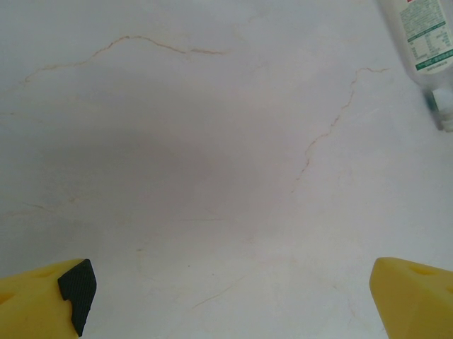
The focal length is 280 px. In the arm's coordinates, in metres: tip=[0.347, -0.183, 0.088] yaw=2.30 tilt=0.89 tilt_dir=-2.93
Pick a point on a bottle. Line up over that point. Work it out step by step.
Bottle: at (433, 67)
Spot straight below the gripper: (165, 265)
Offset right in the picture: about 0.305 m
Offset up in the picture: about 0.215 m
Picture right, in the arm's axes = (cos(yaw), sin(yaw)) = (cos(2.30), sin(2.30)) = (-0.666, 0.746)
Picture up, in the arm's axes = (-sin(yaw), cos(yaw)) = (-0.746, -0.666)
Move = offset right * picture right + offset up * picture up = 0.305 * (-0.666, 0.746) + 0.215 * (-0.746, -0.666) = (-0.364, 0.084) m
Goal = tip + move = (0.347, -0.183) + (-0.364, 0.084) = (-0.017, -0.099) m
Length of the move = sqrt((-0.364)^2 + 0.084^2) = 0.374 m
Lined up before the move (within 0.02 m)? 0.374 >= 0.02, so no
